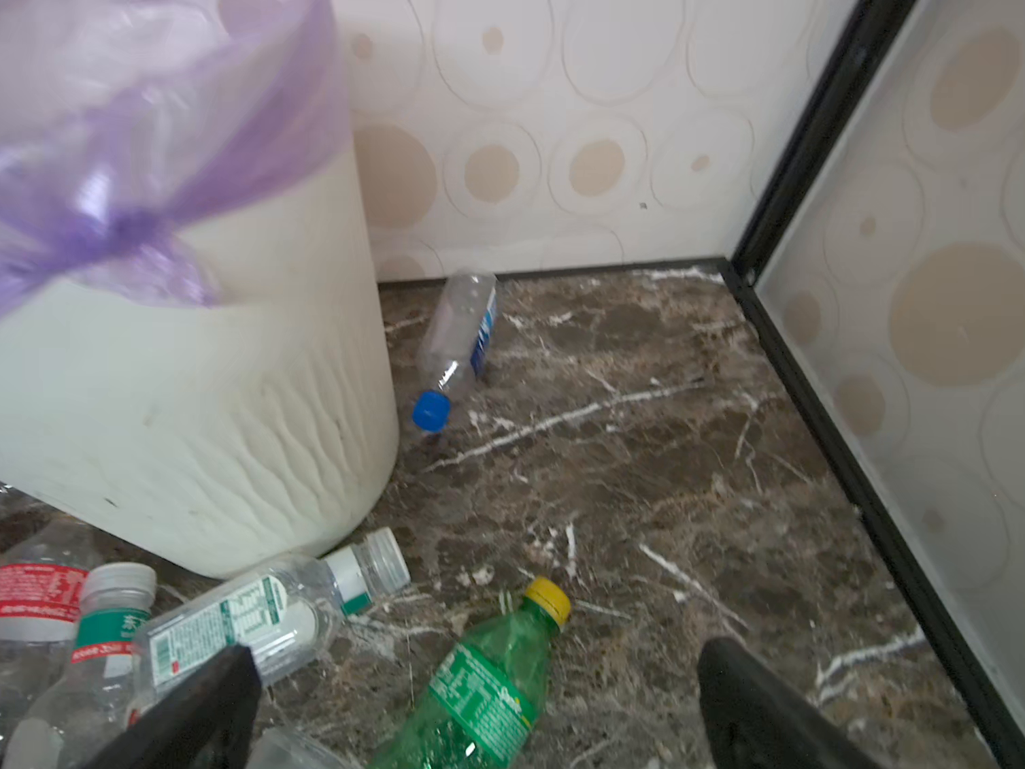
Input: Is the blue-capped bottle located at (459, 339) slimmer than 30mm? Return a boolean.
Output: false
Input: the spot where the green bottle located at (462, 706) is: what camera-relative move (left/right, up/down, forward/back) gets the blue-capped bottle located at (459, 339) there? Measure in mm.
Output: right by 8mm, down by 208mm and back by 160mm
